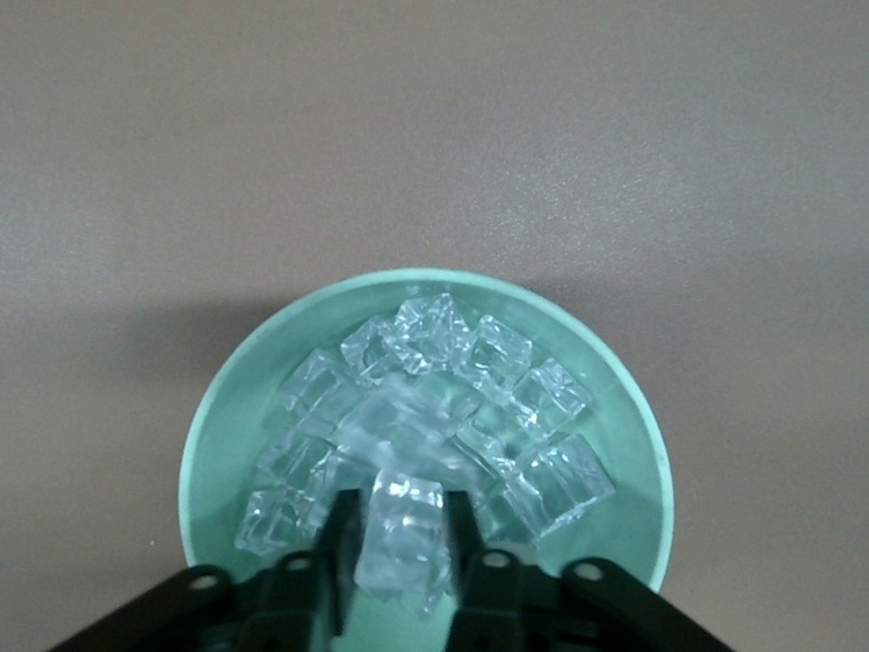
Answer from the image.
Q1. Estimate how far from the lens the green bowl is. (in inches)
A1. approximately 6.0 in

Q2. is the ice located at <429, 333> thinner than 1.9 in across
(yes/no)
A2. yes

